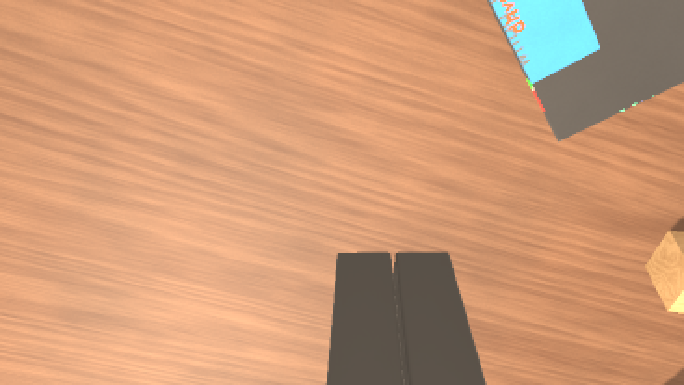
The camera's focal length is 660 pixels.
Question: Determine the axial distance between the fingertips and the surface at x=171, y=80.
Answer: About 12.4 cm.

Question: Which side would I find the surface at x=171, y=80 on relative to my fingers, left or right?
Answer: Left.

